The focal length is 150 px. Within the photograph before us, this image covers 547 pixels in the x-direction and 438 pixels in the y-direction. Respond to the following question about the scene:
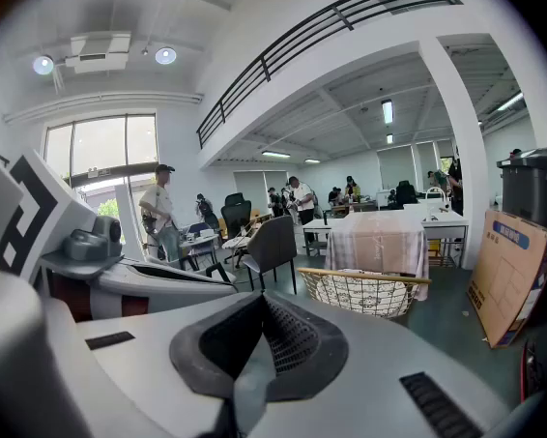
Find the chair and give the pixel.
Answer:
(363, 292)

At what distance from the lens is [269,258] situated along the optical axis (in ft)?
3.521

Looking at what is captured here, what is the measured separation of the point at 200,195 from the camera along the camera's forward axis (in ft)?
11.246

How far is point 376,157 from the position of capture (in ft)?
15.615

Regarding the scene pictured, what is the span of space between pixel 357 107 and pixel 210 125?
3680mm

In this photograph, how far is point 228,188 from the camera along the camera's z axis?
15.018ft

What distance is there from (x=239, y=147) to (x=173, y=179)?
2.039 meters

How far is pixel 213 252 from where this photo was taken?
2134 millimetres

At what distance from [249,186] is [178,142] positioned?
274.1 centimetres

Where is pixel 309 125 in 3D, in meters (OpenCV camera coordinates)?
(0.857, -2.141, 2.985)

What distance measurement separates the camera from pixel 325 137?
401.4cm

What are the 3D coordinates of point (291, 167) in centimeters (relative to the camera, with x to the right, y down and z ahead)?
(76.7, -214.9, 593.9)

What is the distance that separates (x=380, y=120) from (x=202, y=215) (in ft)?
16.427

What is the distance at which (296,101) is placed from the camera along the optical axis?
7.026ft

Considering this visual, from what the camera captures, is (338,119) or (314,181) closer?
(338,119)

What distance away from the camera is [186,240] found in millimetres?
1513

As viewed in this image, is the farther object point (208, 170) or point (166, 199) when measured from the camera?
point (208, 170)

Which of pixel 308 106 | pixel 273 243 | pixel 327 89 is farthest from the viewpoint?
pixel 308 106
